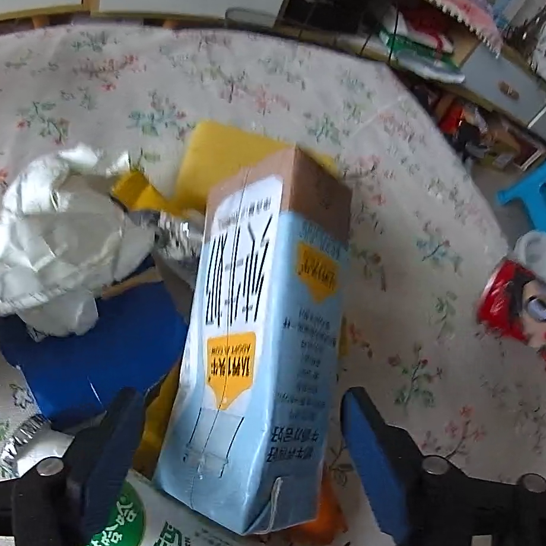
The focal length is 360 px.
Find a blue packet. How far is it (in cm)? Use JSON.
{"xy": [96, 350], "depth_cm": 12.8}
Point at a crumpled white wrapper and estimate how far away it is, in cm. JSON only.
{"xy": [43, 243], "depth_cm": 9.3}
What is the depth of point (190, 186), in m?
0.163
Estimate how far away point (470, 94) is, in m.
0.802
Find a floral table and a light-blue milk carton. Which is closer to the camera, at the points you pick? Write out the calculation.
Floral table: pixel (197, 71), depth ≈ 24.9 cm
Light-blue milk carton: pixel (268, 326), depth ≈ 9.7 cm
Comparison: 9.7 < 24.9
Closer to the camera: light-blue milk carton
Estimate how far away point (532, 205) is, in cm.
83.1
